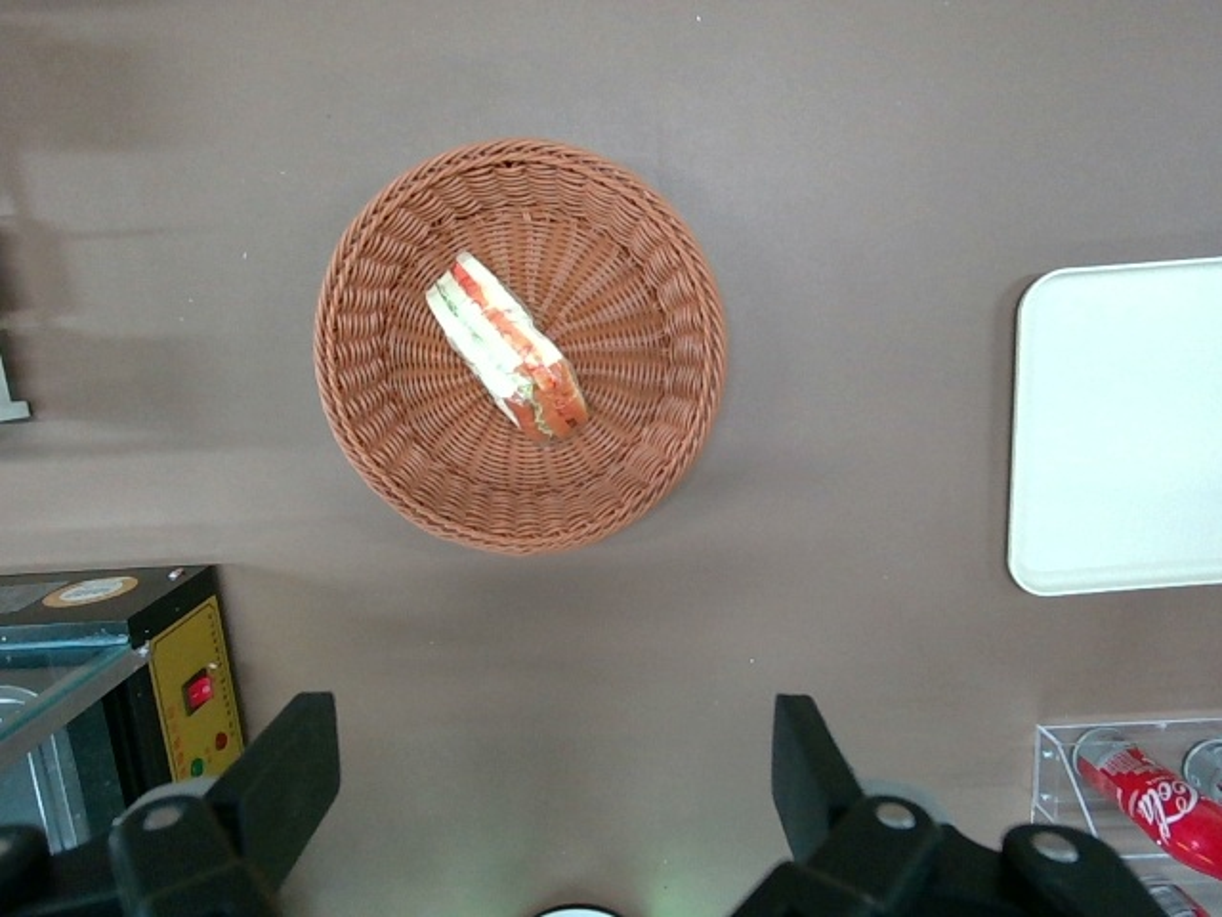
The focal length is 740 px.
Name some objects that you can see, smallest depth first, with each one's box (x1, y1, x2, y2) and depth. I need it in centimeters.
wrapped sandwich: [426, 252, 588, 441], 45.8 cm
red soda bottle: [1073, 728, 1222, 879], 53.7 cm
brown wicker basket: [315, 139, 726, 554], 55.6 cm
white tray: [1008, 258, 1222, 596], 59.5 cm
clear plastic container: [1031, 718, 1222, 917], 65.6 cm

